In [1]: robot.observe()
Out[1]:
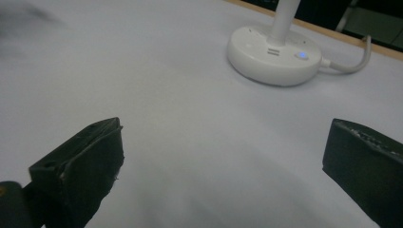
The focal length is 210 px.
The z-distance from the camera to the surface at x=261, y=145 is 18.3 cm.
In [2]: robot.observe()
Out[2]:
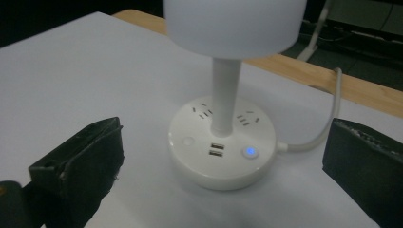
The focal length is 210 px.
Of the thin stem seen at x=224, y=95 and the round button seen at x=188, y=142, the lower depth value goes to the thin stem.
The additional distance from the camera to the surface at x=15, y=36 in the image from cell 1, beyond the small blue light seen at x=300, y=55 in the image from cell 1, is 4.1 cm.
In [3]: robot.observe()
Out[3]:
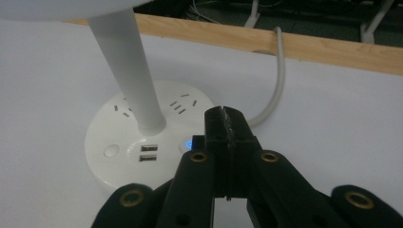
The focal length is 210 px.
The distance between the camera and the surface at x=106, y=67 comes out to 27.8 cm.
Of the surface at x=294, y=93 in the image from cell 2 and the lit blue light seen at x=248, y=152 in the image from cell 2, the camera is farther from the surface at x=294, y=93 in the image from cell 2.
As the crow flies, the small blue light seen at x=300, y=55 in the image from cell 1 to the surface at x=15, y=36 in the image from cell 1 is 37.1 cm.
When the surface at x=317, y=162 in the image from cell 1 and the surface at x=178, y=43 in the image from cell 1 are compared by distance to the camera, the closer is the surface at x=317, y=162 in the image from cell 1.
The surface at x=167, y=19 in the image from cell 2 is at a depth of 12.7 cm.
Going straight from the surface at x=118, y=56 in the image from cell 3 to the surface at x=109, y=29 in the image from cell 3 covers 1.6 cm.
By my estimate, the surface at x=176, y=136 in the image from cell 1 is 18.1 cm from the camera.
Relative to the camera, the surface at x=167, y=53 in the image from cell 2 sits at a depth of 38.7 cm.
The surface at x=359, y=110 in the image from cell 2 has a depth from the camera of 28.1 cm.
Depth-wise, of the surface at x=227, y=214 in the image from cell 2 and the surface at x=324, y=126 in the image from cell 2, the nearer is the surface at x=227, y=214 in the image from cell 2.
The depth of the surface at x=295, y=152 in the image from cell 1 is 18.0 cm.
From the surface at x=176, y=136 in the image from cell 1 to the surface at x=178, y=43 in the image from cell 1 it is 17.4 cm.
